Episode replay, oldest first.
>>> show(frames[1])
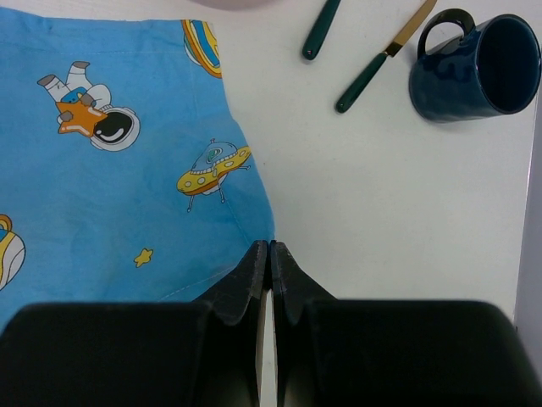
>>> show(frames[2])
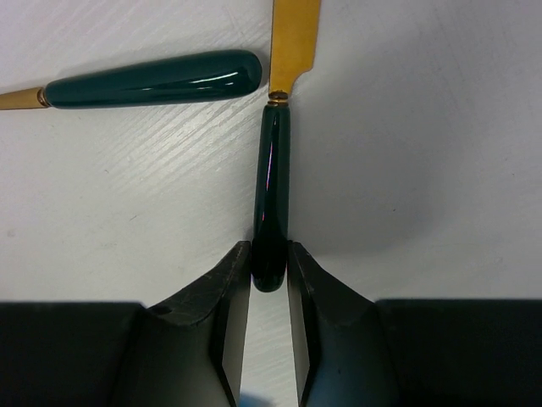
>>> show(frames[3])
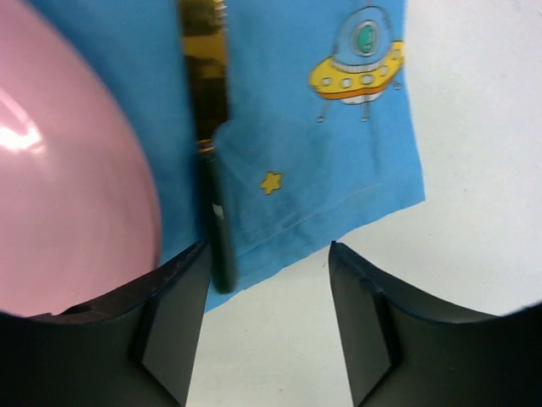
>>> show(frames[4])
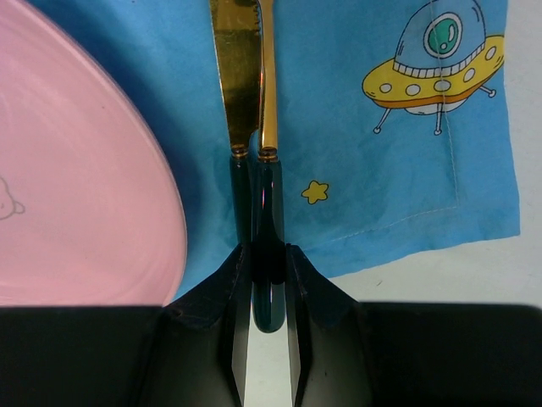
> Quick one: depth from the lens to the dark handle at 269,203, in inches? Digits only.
5.2
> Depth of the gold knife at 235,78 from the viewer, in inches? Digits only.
4.8
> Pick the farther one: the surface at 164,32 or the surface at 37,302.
surface at 37,302
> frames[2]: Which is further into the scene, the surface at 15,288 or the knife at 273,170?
surface at 15,288
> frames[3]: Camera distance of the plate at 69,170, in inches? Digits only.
4.8
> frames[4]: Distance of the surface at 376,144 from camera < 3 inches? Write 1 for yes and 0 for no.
0
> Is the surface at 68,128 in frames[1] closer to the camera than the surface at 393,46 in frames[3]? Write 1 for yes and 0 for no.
0
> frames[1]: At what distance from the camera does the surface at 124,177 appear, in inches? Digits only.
10.3
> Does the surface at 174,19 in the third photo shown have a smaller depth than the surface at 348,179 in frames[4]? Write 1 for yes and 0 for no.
1
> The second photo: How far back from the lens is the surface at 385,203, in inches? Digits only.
5.4
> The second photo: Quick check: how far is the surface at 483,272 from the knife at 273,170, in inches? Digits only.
4.1
